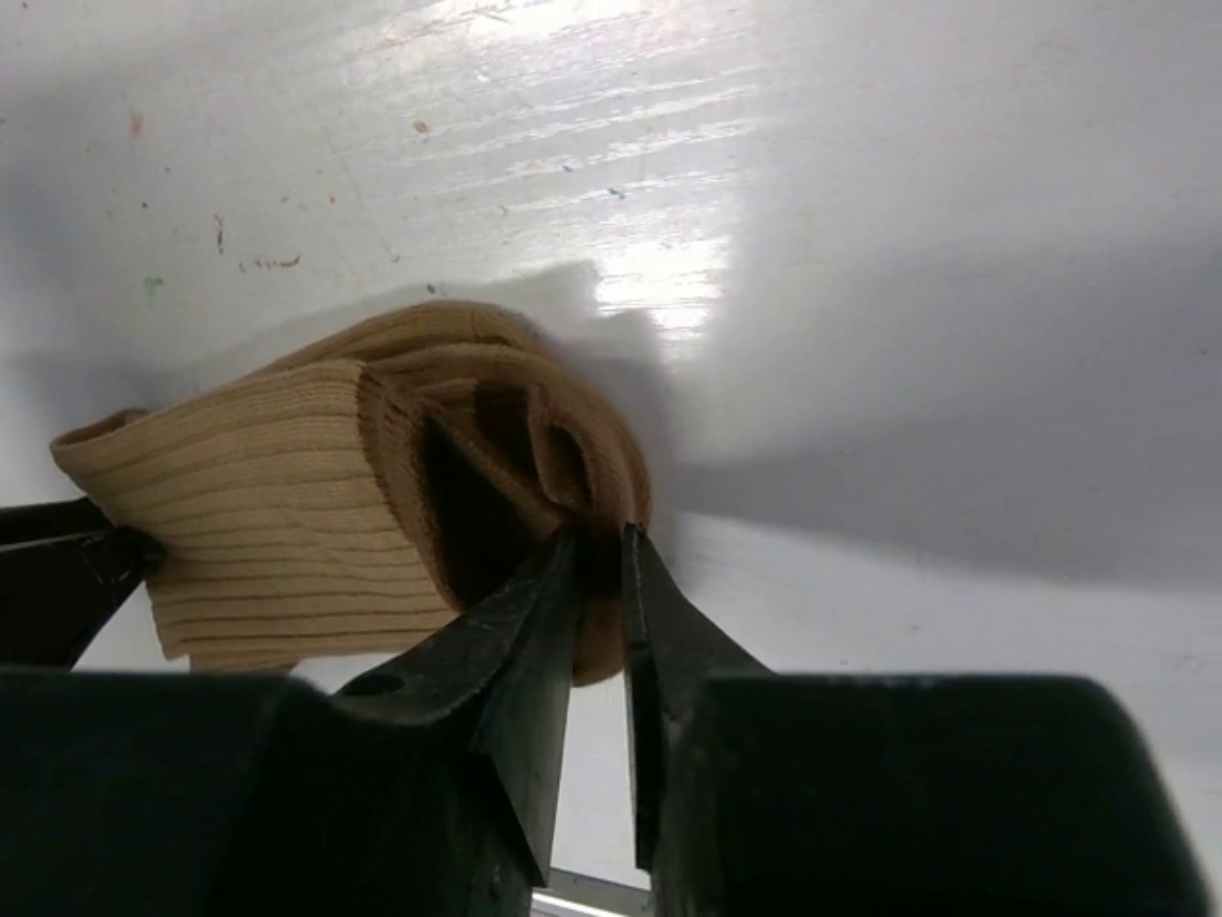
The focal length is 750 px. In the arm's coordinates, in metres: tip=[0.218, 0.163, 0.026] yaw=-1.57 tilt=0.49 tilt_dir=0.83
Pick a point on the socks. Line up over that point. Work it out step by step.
Socks: pixel (268, 516)
Where the gripper would land: (599, 547)
Gap right in the image ≈ -0.085 m
Gap up in the image ≈ -0.013 m, after correcting for the viewing angle (in raw pixels, the point is above the landing spot)
Image right, in the arm's axes = (cos(yaw), sin(yaw)) = (cos(-1.57), sin(-1.57)) = (0.001, -1.000)
Image up, in the arm's axes = (-sin(yaw), cos(yaw)) = (1.000, 0.001)
Move = gap right × image right + gap up × image up = -0.085 × (0.001, -1.000) + (-0.013) × (1.000, 0.001) = (-0.013, 0.085) m
New position = tip + move = (0.218, 0.163) + (-0.013, 0.085) = (0.205, 0.248) m
Distance to move = √((-0.013)² + 0.085²) = 0.086 m
Lined up before the move (within 0.02 m)? 0.086 ≥ 0.02, so no
